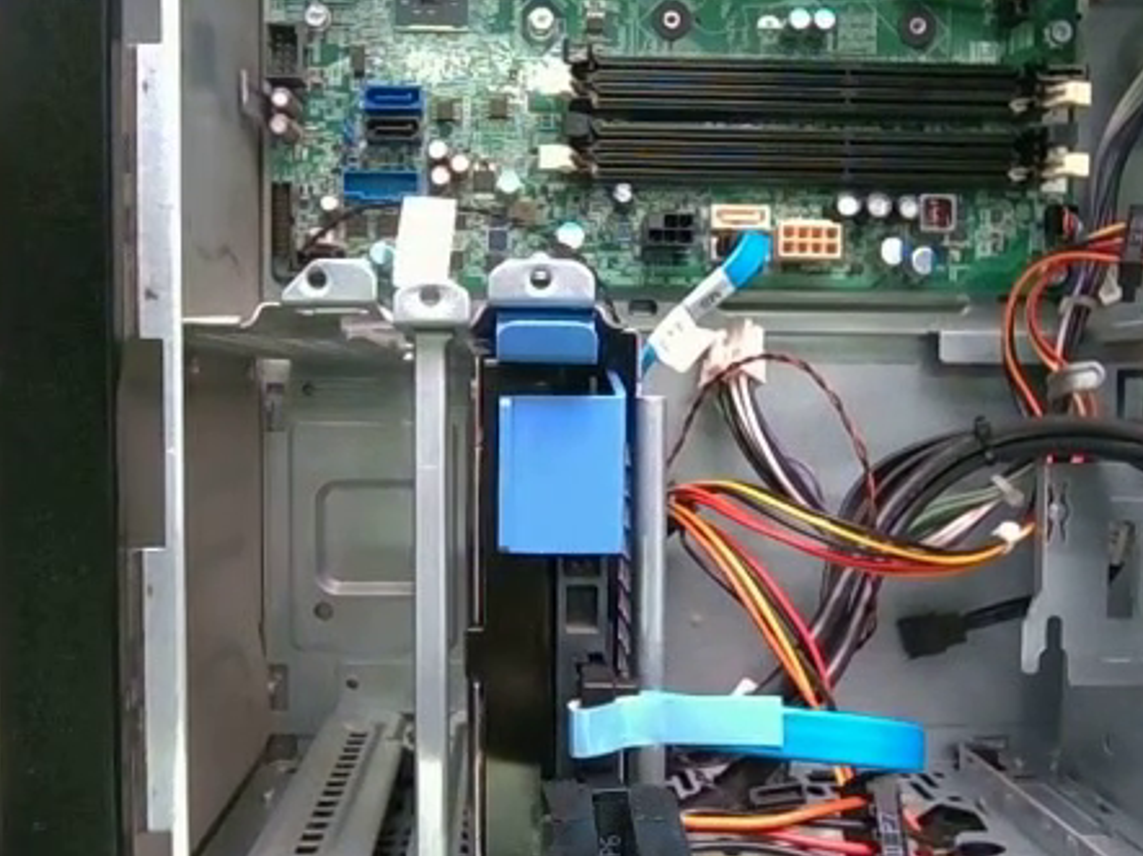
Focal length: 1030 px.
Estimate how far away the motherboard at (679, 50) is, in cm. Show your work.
Physical size: about 24.0 cm
Opposite edges: (267, 50), (1074, 50)
Size in the image = 1074 - 267 = 807 px
Depth = focal length * physical size / size in the image = 1030 * 24.0 / 807 = 30.6 cm
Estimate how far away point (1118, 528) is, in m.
0.273
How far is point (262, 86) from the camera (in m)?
0.294
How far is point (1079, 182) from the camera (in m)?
0.310
